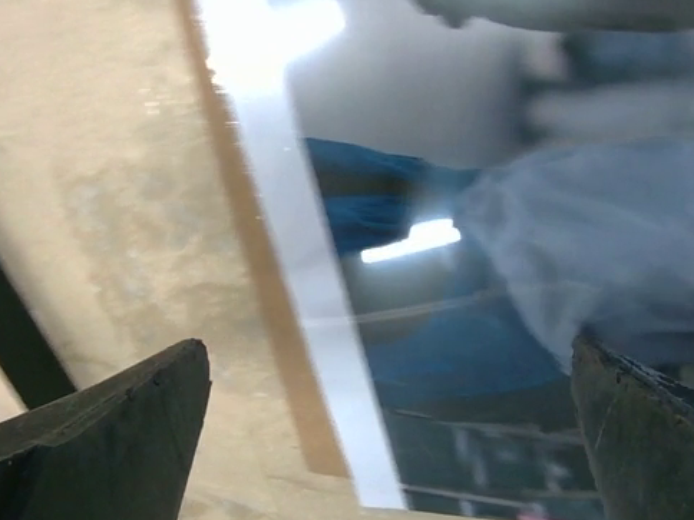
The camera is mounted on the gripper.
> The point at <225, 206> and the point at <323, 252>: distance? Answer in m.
0.029
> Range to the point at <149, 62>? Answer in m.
0.151
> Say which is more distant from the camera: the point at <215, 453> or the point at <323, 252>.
point at <215, 453>
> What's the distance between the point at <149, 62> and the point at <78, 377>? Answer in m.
0.131
